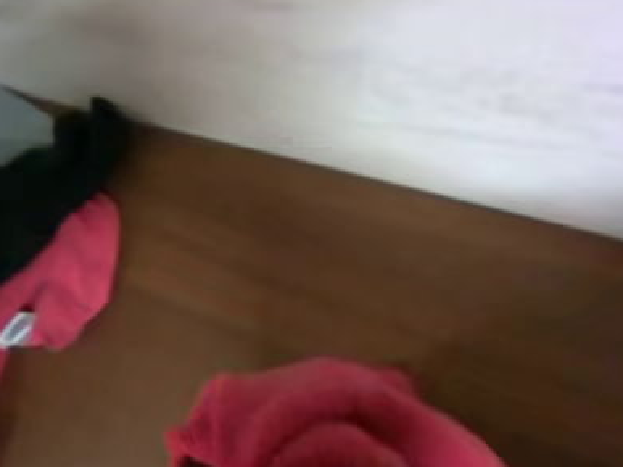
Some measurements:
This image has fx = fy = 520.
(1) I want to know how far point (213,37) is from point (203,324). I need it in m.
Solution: 0.213 metres.
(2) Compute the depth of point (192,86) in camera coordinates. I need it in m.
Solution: 0.415 metres.
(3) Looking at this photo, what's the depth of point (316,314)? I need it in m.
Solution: 0.399 metres.
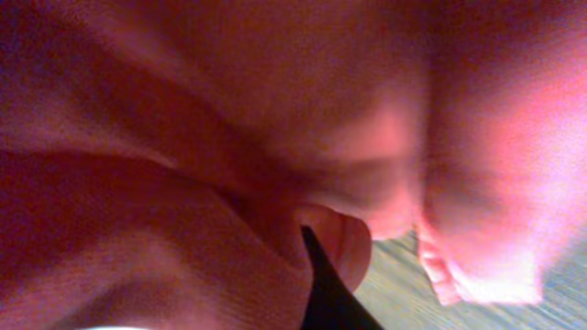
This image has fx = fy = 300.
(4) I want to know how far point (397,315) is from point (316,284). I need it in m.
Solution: 0.207 metres.
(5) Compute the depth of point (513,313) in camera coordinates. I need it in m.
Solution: 0.211 metres.
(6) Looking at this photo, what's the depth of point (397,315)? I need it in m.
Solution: 0.230 metres.
